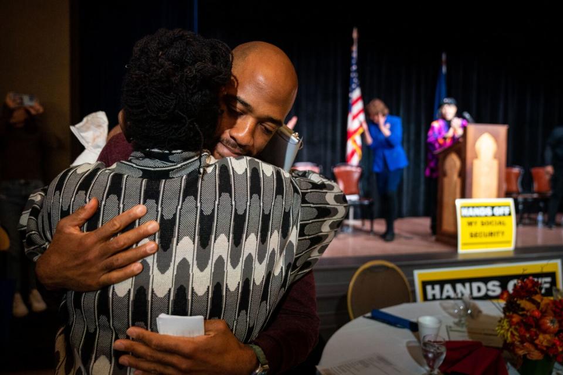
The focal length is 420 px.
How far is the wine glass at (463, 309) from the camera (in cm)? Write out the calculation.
Opposite edges: (468, 295), (462, 327)
Physical size ≈ 14.0 cm
Apparent size = sqrt((468 - 462)^2 + (327 - 295)^2) = 33 px
Depth = focal length * physical size / apparent size = 420 * 14.0 / 33 = 178.2 cm
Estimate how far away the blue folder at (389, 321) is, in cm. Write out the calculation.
Opposite edges: (370, 312), (418, 328)
Physical size ≈ 21.9 cm
Apparent size = sqrt((418 - 370)^2 + (328 - 312)^2) = 51 px
Depth = focal length * physical size / apparent size = 420 * 21.9 / 51 = 180.4 cm
